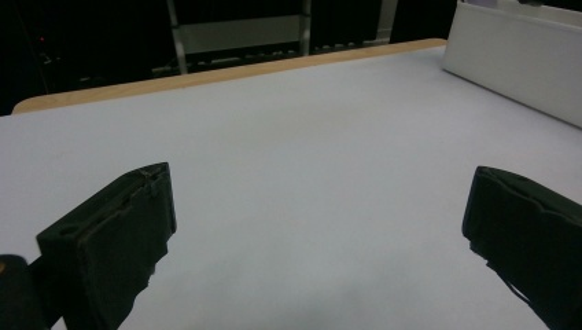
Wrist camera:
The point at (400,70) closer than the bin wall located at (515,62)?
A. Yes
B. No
B.

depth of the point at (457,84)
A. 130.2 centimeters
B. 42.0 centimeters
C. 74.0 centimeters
B.

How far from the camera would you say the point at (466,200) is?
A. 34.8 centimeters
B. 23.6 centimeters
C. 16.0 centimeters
B.

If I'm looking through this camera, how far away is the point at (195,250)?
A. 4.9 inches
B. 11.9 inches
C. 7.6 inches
C.

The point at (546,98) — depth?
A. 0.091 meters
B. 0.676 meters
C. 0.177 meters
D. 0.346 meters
D.

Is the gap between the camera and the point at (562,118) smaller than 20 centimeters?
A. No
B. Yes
A.

